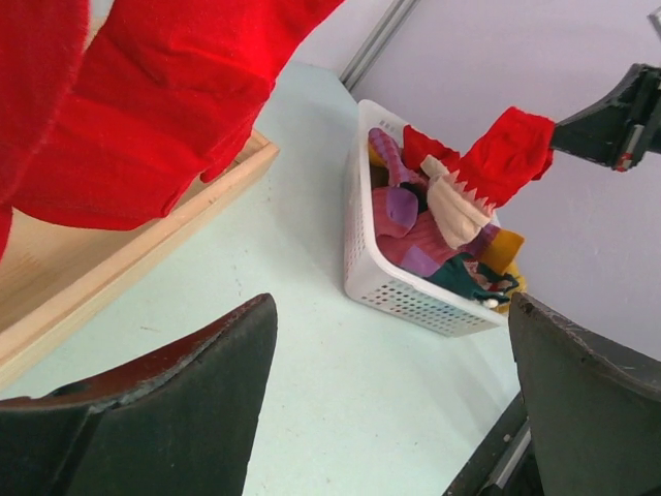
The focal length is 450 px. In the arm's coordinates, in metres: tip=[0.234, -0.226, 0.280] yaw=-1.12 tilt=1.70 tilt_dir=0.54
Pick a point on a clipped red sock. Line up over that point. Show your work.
Clipped red sock: at (213, 47)
Going straight down, the gripper lands: below the image
Error right in the image ≈ -0.089 m
Error up in the image ≈ 0.069 m
Image right, in the arm's axes = (cos(yaw), sin(yaw)) = (cos(-1.12), sin(-1.12)) = (0.436, -0.900)
Image up, in the arm's axes = (-sin(yaw), cos(yaw)) = (0.900, 0.436)
Move = error right × image right + error up × image up = -0.089 × (0.436, -0.900) + 0.069 × (0.900, 0.436) = (0.023, 0.110) m
Target = tip + move = (0.234, -0.226) + (0.023, 0.110) = (0.257, -0.116) m
Length of the move = √(0.023² + 0.110²) = 0.112 m
Lined up before the move (within 0.02 m)? 0.112 ≥ 0.02, so no
